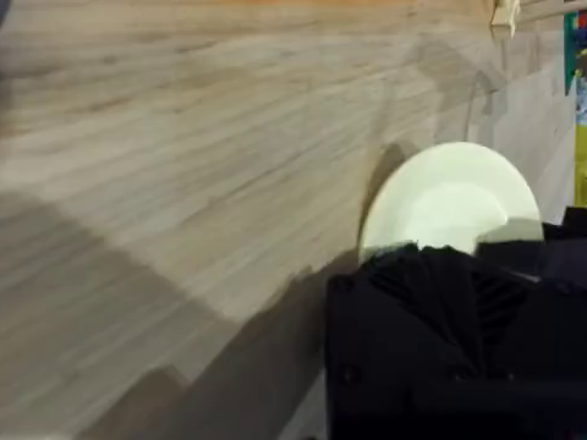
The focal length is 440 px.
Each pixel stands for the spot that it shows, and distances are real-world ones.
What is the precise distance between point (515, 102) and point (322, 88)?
1.162ft

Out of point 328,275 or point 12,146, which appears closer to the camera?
point 12,146

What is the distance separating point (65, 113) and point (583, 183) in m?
2.03

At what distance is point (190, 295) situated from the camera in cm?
12.0

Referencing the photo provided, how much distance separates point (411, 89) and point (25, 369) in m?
0.21

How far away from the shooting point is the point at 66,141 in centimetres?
9.4

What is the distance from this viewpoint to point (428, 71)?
0.25 meters

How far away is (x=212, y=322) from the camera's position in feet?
0.42

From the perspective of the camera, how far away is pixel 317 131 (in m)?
0.17

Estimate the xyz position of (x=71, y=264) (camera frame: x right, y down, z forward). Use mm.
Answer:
(-46, 9, 95)

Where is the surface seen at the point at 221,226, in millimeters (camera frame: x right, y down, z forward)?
(-20, 2, 129)

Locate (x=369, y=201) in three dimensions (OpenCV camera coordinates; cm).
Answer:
(3.2, -0.8, 18.5)

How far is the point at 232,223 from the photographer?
5.20 inches

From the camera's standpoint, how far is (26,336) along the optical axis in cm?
8.9

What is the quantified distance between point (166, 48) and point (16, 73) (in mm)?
36

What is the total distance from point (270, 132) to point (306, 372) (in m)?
0.09

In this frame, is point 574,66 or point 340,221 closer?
point 340,221

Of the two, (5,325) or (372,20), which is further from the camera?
(372,20)

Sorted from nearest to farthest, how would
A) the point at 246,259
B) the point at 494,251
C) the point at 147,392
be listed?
the point at 147,392
the point at 246,259
the point at 494,251

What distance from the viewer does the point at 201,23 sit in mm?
120

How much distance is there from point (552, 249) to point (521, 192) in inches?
1.33

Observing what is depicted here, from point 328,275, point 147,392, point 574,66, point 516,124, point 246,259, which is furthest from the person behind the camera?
point 574,66

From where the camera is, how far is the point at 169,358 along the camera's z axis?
116 millimetres
